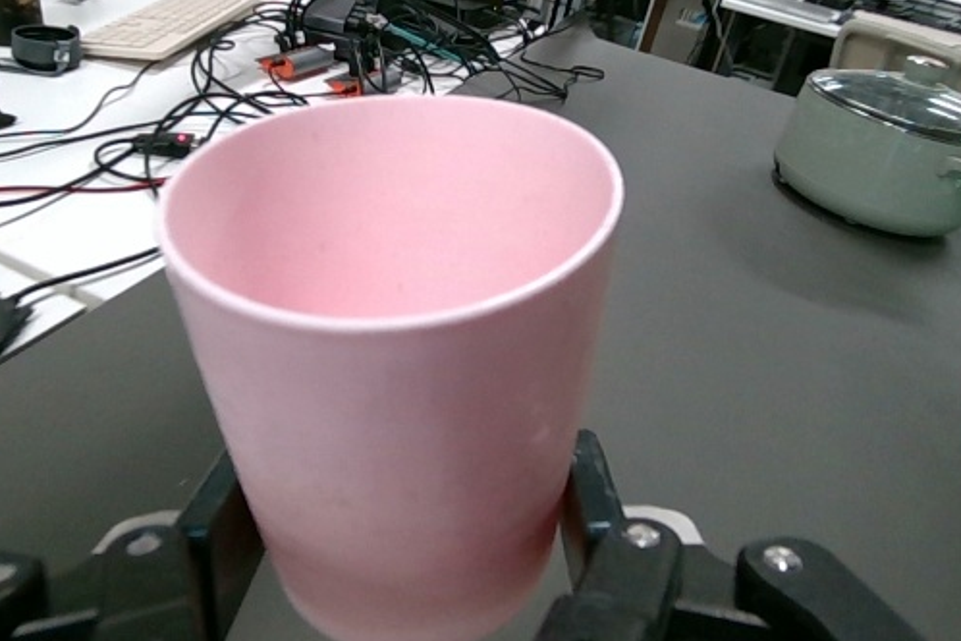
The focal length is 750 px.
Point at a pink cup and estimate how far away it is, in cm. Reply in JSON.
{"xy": [386, 261], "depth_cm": 15.3}
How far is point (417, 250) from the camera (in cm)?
15.2
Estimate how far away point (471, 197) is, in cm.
14.4
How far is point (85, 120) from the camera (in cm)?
78.2
